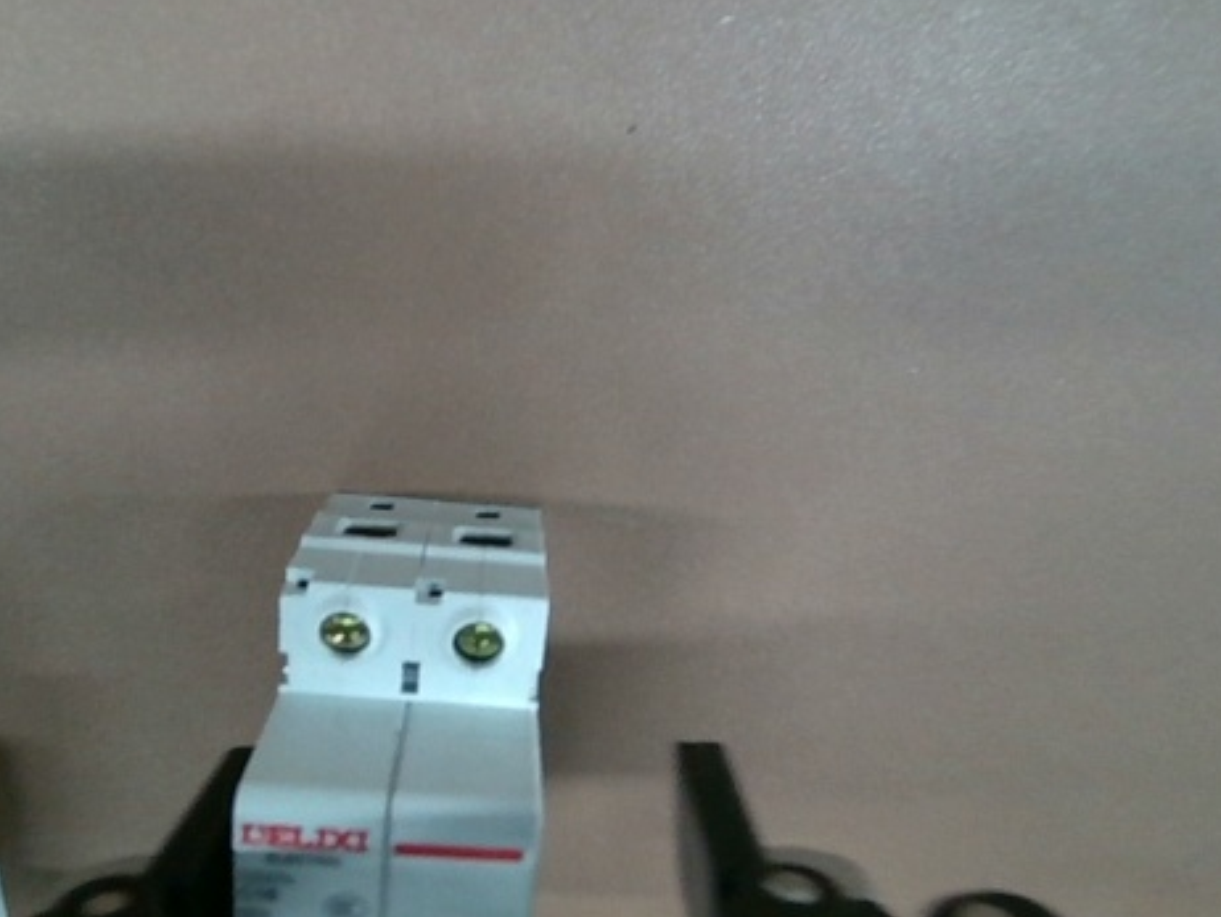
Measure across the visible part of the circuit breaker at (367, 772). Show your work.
Real size: about 3.5 cm
Endpoints: (250, 767), (540, 780)
Size in the image = sqrt((540 - 250)^2 + (780 - 767)^2) = 290 px
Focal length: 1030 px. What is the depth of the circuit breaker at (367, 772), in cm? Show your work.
Distance from the camera = focal length * real size / size in the image = 1030 * 3.5 / 290 = 12.4 cm
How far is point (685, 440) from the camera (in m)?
0.174
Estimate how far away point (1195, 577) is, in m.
0.183
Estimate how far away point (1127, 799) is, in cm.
19.5
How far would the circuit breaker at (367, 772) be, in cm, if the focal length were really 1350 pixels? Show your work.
Distance from the camera = focal length * real size / size in the image = 1350 * 3.5 / 290 = 16.3 cm
